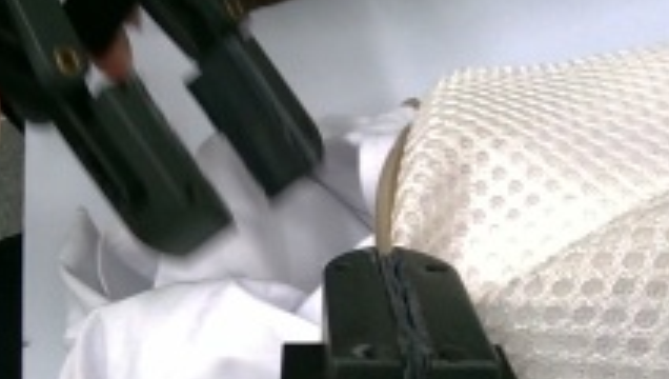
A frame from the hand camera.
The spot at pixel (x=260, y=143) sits 184 mm from the camera.
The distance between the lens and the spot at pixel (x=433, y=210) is 156 mm.
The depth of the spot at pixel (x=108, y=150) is 149 mm.
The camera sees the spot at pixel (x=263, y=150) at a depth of 184 mm.
